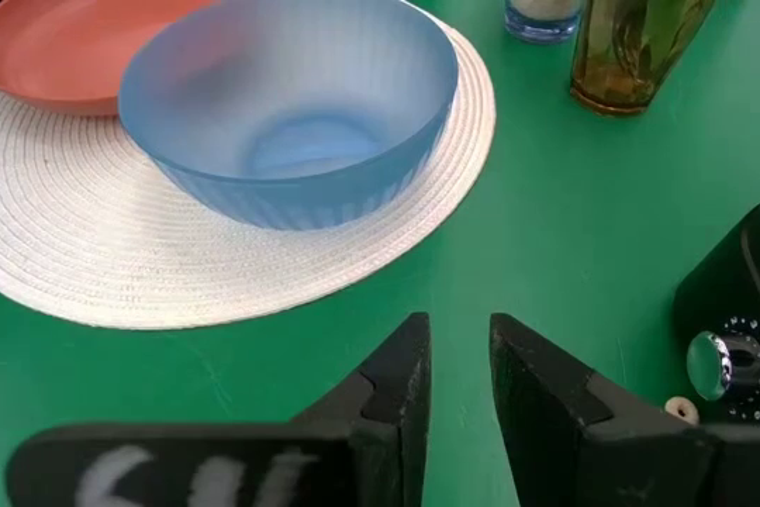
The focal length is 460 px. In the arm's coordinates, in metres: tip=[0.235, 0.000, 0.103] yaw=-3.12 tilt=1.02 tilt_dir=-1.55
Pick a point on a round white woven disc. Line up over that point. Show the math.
Round white woven disc: pixel (92, 241)
Spot straight below the gripper: (439, 452)
Offset right in the picture ≈ -0.194 m
Offset up in the picture ≈ 0.110 m
Picture right, in the arm's axes = (cos(yaw), sin(yaw)) = (cos(-3.12), sin(-3.12)) = (-1.000, -0.022)
Picture up, in the arm's axes = (-sin(yaw), cos(yaw)) = (0.022, -1.000)
Move = offset right × picture right + offset up × picture up = -0.194 × (-1.000, -0.022) + 0.110 × (0.022, -1.000) = (0.196, -0.106) m
New position = tip + move = (0.235, 0.000) + (0.196, -0.106) = (0.431, -0.106) m
Length of the move = √(0.196² + (-0.106)²) = 0.223 m
Lined up to begin with (within 0.02 m)? 0.223 ≥ 0.02, so no
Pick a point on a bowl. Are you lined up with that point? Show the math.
Bowl: pixel (286, 100)
Spot straight below the gripper: (439, 452)
Offset right in the picture ≈ -0.099 m
Offset up in the picture ≈ 0.224 m
Picture right, in the arm's axes = (cos(yaw), sin(yaw)) = (cos(-3.12), sin(-3.12)) = (-1.000, -0.022)
Picture up, in the arm's axes = (-sin(yaw), cos(yaw)) = (0.022, -1.000)
Move = offset right × picture right + offset up × picture up = -0.099 × (-1.000, -0.022) + 0.224 × (0.022, -1.000) = (0.104, -0.222) m
New position = tip + move = (0.235, 0.000) + (0.104, -0.222) = (0.339, -0.222) m
Length of the move = √(0.104² + (-0.222)²) = 0.245 m
Lined up (within 0.02 m)? 0.245 ≥ 0.02, so no
